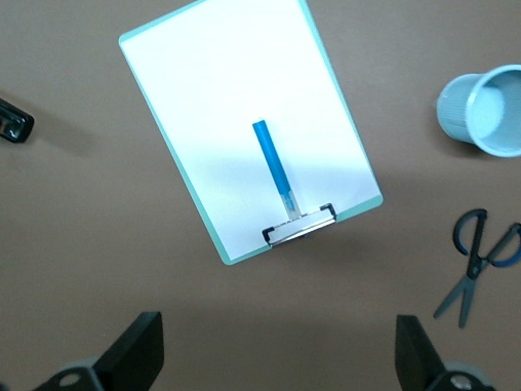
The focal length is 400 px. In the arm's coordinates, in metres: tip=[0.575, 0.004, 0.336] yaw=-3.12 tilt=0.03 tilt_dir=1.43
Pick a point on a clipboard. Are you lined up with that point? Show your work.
Clipboard: at (237, 60)
Spot straight below the gripper: (299, 187)
Offset right in the image ≈ -0.071 m
Offset up in the image ≈ 0.156 m
Image right, in the arm's axes = (cos(yaw), sin(yaw)) = (cos(-3.12), sin(-3.12)) = (-1.000, -0.022)
Image up, in the arm's axes = (-sin(yaw), cos(yaw)) = (0.022, -1.000)
Move = offset right × image right + offset up × image up = -0.071 × (-1.000, -0.022) + 0.156 × (0.022, -1.000) = (0.074, -0.154) m
Target = tip + move = (0.575, 0.004) + (0.074, -0.154) = (0.649, -0.150) m
Length of the move = √(0.074² + (-0.154)²) = 0.171 m
Lined up (within 0.02 m)? 0.171 ≥ 0.02, so no
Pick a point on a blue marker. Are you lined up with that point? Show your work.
Blue marker: at (264, 138)
Spot straight below the gripper: (299, 187)
Offset right in the image ≈ -0.041 m
Offset up in the image ≈ 0.063 m
Image right, in the arm's axes = (cos(yaw), sin(yaw)) = (cos(-3.12), sin(-3.12)) = (-1.000, -0.022)
Image up, in the arm's axes = (-sin(yaw), cos(yaw)) = (0.022, -1.000)
Move = offset right × image right + offset up × image up = -0.041 × (-1.000, -0.022) + 0.063 × (0.022, -1.000) = (0.042, -0.062) m
Target = tip + move = (0.575, 0.004) + (0.042, -0.062) = (0.617, -0.058) m
Length of the move = √(0.042² + (-0.062)²) = 0.075 m
Lined up (within 0.02 m)? 0.075 ≥ 0.02, so no
